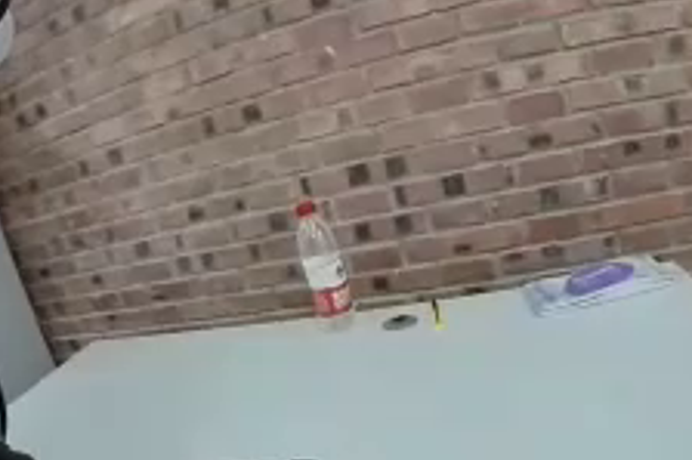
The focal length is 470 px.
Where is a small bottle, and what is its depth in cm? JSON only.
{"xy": [319, 257], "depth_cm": 75.0}
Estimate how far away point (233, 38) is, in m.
0.904
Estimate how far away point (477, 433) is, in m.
0.456
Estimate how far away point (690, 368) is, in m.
0.418
